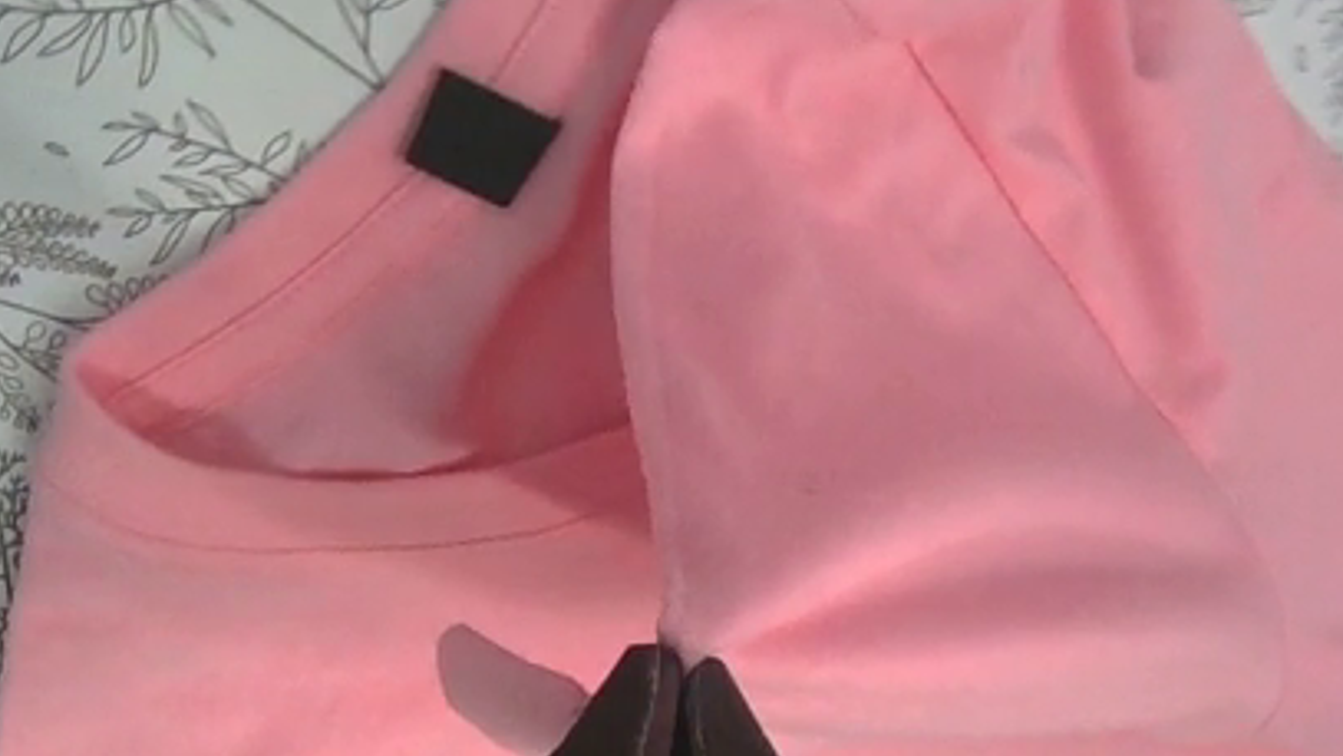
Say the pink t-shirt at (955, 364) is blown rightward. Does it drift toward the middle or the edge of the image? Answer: The edge.
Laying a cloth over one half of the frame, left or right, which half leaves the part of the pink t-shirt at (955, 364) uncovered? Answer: Left.
